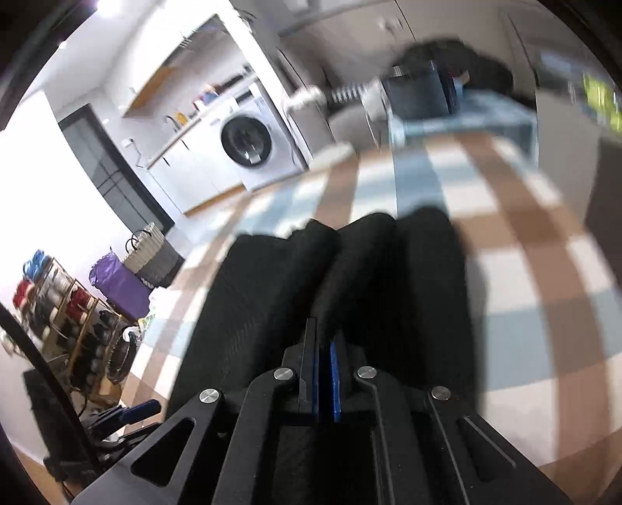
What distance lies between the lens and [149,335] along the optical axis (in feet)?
1.236

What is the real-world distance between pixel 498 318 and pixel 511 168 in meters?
0.266

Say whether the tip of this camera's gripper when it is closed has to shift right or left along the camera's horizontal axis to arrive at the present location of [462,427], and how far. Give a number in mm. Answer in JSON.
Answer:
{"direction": "right", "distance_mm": 43}

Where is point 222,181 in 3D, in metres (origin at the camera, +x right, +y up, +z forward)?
(-1.216, 1.078, 2.612)

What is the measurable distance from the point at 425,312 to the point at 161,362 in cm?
39.1

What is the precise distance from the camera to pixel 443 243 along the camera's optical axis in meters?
0.207

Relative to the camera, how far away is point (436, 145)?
384 mm

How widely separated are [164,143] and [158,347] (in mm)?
3774

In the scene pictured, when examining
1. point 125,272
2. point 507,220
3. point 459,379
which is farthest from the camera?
point 125,272

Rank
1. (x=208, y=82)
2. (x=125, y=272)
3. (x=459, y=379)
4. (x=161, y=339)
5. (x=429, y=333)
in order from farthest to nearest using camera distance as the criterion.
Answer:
(x=208, y=82) → (x=125, y=272) → (x=161, y=339) → (x=429, y=333) → (x=459, y=379)

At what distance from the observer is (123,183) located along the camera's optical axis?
2.344m

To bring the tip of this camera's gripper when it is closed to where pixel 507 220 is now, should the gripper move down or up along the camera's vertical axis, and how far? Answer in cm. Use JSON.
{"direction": "up", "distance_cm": 9.2}

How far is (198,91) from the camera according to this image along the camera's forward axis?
2136 mm

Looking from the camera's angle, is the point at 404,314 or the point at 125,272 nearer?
the point at 404,314

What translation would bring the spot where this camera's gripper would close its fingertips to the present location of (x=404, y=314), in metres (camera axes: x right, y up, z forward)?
(0.065, 0.000, 0.051)

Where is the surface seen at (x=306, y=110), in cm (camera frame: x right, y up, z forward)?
(-10.1, 111.5, 141.6)

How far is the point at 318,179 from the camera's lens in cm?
47.7

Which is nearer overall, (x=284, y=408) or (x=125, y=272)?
(x=284, y=408)

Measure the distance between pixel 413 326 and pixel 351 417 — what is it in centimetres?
12.3

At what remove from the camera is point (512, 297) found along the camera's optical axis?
158 mm

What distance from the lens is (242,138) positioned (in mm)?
1998

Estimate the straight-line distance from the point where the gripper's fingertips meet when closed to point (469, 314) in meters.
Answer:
0.121

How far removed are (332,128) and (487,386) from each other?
1.751 m

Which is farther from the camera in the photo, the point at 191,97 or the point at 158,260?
the point at 191,97

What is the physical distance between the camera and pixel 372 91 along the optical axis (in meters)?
1.203

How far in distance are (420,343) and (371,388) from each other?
106 millimetres

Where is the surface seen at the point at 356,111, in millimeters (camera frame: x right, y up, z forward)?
(243, 1096, 1385)
